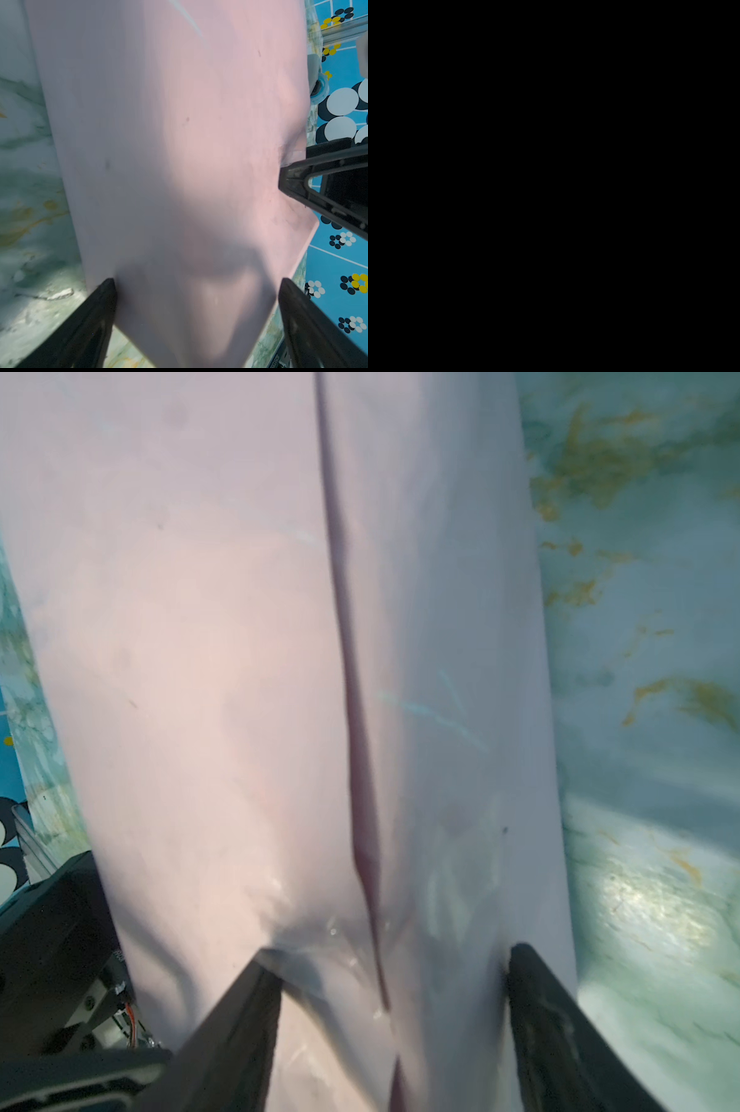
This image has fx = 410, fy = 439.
Centering the tool tip on the paper at column 215, row 660 calls for a sideways translation of 2.9 cm left.
In the tool frame, the up-or-down offset from the tool line to the paper at column 215, row 660 is 6.6 cm up.
The forward offset of the paper at column 215, row 660 from the gripper's fingertips along the gripper's pointing direction is 0.7 cm.
